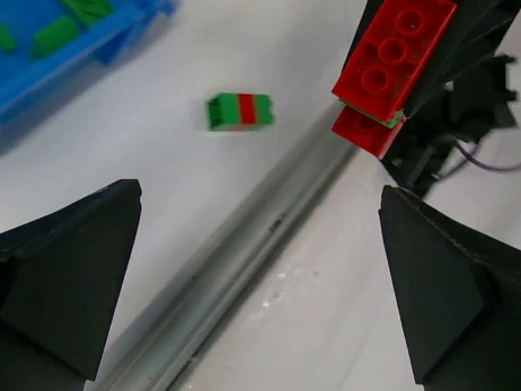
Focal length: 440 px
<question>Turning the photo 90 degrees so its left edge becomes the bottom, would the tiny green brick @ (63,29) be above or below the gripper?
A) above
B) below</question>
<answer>B) below</answer>
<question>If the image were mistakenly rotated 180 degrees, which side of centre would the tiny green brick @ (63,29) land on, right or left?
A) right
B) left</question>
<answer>A) right</answer>
